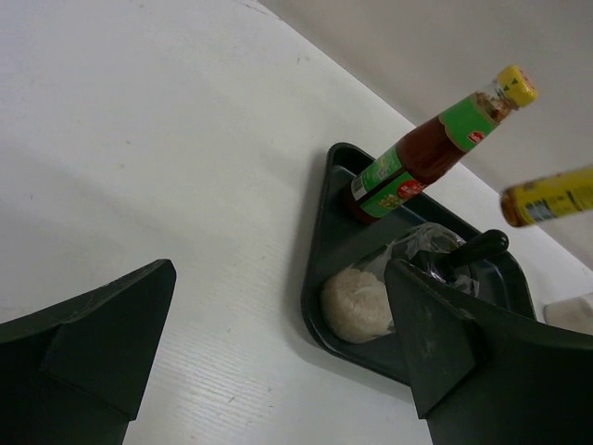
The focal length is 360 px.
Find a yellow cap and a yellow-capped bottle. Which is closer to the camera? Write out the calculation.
Yellow cap: pixel (517, 85), depth ≈ 26.4 cm
Yellow-capped bottle: pixel (561, 195), depth ≈ 31.0 cm
Compare the depths: 26.4 < 31.0
Closer: yellow cap
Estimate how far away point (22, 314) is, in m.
0.197
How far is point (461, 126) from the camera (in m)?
0.293
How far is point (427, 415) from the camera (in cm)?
10.5
